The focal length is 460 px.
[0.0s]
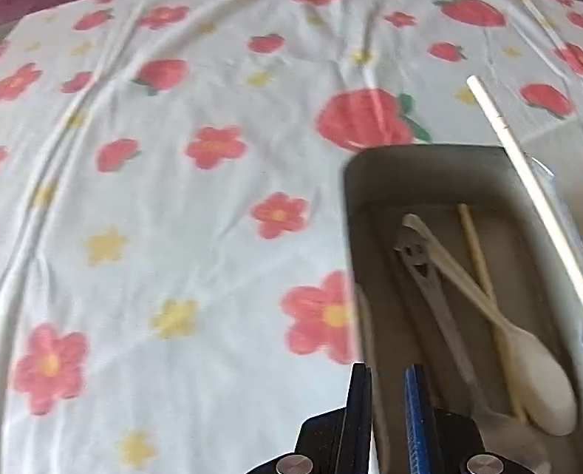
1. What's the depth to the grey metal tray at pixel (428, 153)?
About 24.3cm
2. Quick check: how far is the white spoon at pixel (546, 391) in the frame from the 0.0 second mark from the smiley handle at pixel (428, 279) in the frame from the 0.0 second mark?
About 8.9cm
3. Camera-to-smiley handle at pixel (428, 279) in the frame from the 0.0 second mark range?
About 24.1cm
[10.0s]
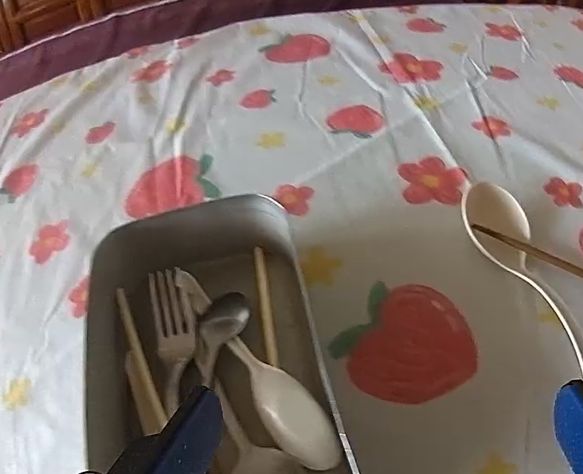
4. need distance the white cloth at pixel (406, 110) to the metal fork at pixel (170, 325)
About 27.7cm
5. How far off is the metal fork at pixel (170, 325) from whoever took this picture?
About 27.1cm
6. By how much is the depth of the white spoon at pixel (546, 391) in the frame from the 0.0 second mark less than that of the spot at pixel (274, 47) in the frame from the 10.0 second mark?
31.8cm
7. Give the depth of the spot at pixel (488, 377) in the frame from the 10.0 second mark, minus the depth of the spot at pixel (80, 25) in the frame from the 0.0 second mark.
-23.7cm
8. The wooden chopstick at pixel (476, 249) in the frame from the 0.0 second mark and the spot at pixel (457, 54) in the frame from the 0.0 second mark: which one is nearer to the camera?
The wooden chopstick at pixel (476, 249) in the frame from the 0.0 second mark
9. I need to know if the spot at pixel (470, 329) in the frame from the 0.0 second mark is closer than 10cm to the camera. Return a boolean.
False
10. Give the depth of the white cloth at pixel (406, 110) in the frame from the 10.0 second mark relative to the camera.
About 39.8cm
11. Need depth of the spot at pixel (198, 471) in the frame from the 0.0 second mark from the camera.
About 19.8cm
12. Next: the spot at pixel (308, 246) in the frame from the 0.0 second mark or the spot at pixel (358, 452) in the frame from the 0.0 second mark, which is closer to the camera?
The spot at pixel (358, 452) in the frame from the 0.0 second mark
